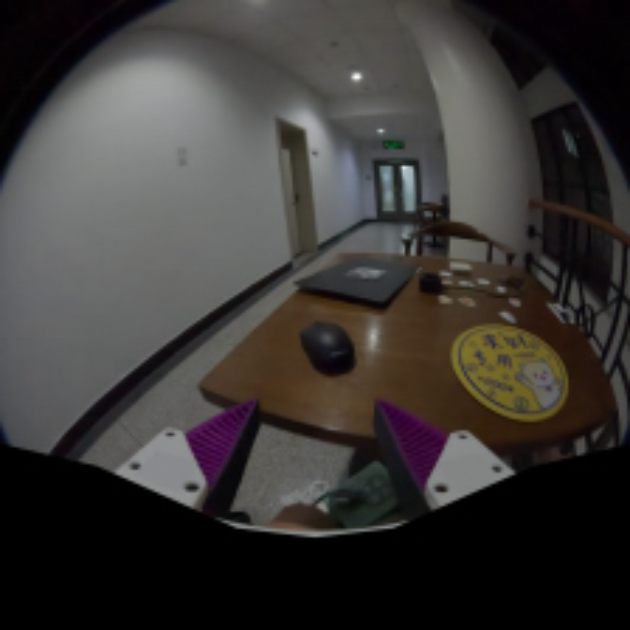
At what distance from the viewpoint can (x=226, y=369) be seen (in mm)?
330

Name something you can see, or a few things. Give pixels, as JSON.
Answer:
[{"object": "laptop", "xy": [361, 277]}, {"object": "mouse", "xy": [330, 347]}, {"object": "long hallway", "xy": [338, 212]}, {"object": "green exit sign", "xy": [395, 144]}, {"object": "round wooden bench", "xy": [338, 395]}]

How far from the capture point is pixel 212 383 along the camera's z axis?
0.305 metres

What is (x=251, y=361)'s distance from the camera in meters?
0.346

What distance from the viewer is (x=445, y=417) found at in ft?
0.708

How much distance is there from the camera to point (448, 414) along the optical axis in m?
0.218

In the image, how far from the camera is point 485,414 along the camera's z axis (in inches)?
8.00

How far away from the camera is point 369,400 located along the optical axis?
10.19 inches
